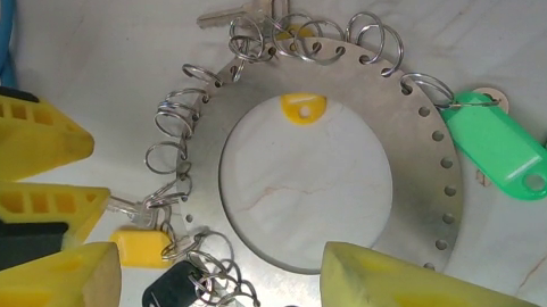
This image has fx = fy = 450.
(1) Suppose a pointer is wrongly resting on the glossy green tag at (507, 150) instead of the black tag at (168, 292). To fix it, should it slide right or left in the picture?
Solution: Left.
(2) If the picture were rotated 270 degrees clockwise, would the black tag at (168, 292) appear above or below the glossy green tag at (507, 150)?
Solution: Below.
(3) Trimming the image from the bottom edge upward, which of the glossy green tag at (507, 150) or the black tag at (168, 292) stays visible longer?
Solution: The glossy green tag.
